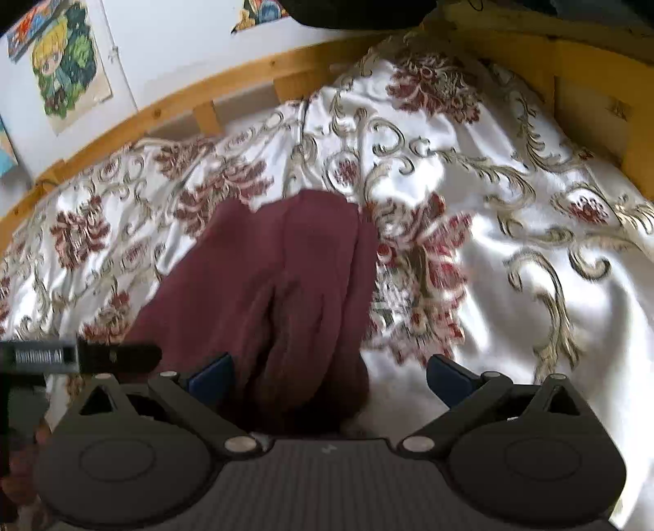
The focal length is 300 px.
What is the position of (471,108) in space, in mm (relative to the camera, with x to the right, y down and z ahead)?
(176, -219, 303)

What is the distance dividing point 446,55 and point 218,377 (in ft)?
1.625

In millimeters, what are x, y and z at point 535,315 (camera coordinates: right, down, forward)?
(118, 18, 145)

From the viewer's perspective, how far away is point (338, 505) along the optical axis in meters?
0.040

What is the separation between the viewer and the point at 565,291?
131mm

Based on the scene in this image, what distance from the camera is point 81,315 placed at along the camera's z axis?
0.345 m

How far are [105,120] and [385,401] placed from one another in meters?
0.891

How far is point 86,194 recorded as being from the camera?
1.586 ft

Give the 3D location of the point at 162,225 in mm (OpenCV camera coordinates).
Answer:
(-278, -96, 440)

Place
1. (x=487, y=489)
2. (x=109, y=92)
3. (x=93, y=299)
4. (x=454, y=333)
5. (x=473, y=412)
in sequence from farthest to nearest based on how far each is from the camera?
1. (x=109, y=92)
2. (x=93, y=299)
3. (x=454, y=333)
4. (x=473, y=412)
5. (x=487, y=489)

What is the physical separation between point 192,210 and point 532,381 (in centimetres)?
46.7

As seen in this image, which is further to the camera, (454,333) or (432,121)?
(432,121)

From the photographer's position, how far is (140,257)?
398 mm

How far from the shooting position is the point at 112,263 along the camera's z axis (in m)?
0.410

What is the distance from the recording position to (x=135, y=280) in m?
0.373

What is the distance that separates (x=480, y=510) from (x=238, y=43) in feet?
2.524

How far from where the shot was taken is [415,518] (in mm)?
36

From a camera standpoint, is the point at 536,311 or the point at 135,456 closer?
the point at 135,456

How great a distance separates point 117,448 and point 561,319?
0.192 metres

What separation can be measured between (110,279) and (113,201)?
219 millimetres

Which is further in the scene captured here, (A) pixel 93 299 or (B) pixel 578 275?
(A) pixel 93 299

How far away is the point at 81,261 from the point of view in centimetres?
42.2

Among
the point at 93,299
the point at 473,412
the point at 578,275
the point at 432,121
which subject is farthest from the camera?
the point at 93,299
